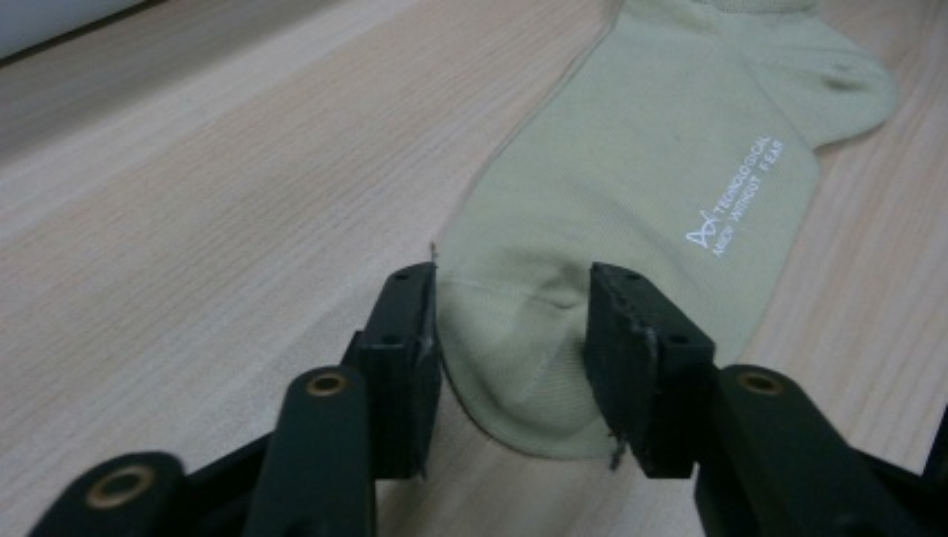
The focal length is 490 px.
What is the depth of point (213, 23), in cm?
15.1
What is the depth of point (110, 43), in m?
0.142
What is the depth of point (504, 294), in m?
0.120
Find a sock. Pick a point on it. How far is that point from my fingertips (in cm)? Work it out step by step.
Where the fingertips would meet: pixel (518, 296), depth ~ 11.2 cm
Sock: pixel (653, 177), depth ~ 14.5 cm
Forward = object depth - fingertip depth = 14.5 - 11.2 = 3.3 cm
Right of the fingertips ~ 4.4 cm
Down from the fingertips ~ -3.4 cm
Total distance = sqrt(forward**2 + right**2 + down**2) = sqrt(3.3**2 + 4.4**2 + (-3.4)**2) = 6.5 cm
